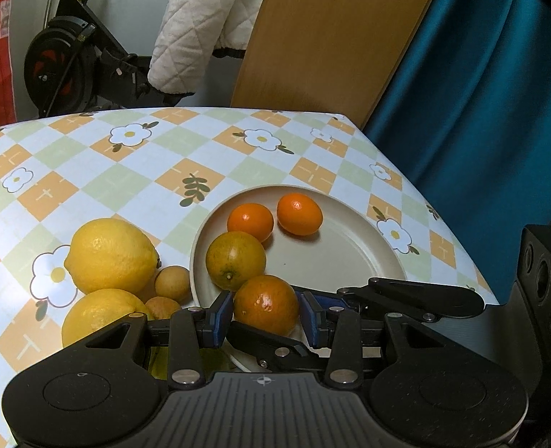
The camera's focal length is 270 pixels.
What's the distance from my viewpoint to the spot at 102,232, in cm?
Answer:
From the viewpoint of this photo, the spot at 102,232 is 14.1 cm away.
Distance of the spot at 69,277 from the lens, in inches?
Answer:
The camera sees the spot at 69,277 at a depth of 6.3 in.
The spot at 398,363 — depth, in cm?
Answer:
The depth of the spot at 398,363 is 6.0 cm.
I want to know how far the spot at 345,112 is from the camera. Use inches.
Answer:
The z-distance from the camera to the spot at 345,112 is 22.5 in.
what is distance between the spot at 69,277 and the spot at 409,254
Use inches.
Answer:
The direct distance between the spot at 69,277 and the spot at 409,254 works out to 14.0 in.
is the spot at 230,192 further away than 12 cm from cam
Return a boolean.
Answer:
true
